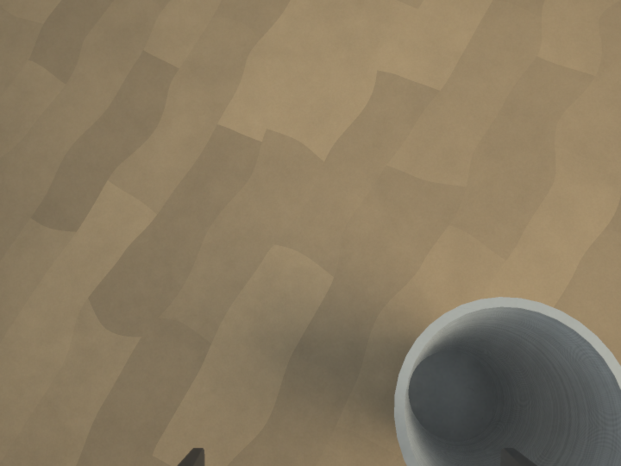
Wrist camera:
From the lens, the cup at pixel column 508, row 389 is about 0.22 meters away.
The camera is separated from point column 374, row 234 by 0.27 meters.
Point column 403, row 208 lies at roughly 0.27 meters from the camera.
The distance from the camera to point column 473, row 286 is 0.25 meters.
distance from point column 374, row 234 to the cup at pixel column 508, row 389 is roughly 0.10 meters
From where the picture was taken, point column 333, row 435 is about 0.24 meters away.
